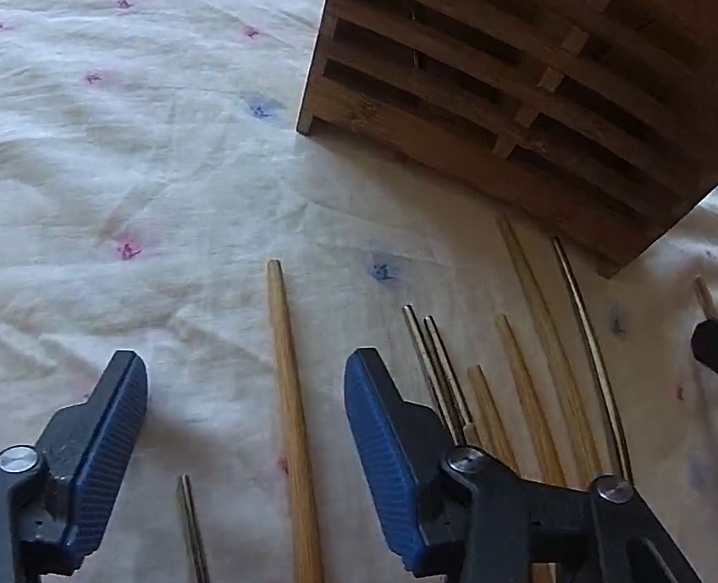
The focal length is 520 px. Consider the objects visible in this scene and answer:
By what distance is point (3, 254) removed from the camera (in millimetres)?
124

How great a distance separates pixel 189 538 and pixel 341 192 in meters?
0.116

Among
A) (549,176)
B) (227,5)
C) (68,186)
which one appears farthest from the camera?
(227,5)

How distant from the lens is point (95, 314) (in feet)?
0.416

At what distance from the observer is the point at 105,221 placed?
0.139 m

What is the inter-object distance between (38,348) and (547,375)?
0.154 m

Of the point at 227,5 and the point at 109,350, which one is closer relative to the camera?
the point at 109,350

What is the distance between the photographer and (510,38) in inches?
5.12

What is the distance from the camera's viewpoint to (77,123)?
151 mm

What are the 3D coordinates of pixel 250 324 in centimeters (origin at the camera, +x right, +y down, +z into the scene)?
(-2.9, 0.9, 14.1)

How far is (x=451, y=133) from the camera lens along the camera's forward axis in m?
0.165

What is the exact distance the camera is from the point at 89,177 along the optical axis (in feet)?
0.472

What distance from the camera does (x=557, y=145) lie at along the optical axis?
156 mm

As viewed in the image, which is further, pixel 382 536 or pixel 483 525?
pixel 382 536

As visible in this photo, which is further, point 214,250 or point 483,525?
point 214,250

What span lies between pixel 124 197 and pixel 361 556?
0.405 feet

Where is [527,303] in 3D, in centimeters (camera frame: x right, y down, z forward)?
(5.9, 0.5, 17.7)

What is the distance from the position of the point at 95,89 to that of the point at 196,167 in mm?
53

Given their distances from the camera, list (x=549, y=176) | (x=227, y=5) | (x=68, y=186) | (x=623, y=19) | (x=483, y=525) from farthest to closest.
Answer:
(x=227, y=5), (x=549, y=176), (x=68, y=186), (x=623, y=19), (x=483, y=525)

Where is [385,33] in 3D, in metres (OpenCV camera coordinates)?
(0.010, -0.074, 0.139)

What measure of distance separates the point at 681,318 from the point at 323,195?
0.552 feet

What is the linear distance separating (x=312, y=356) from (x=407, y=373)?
2.8 centimetres

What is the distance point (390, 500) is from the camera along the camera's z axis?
88 millimetres
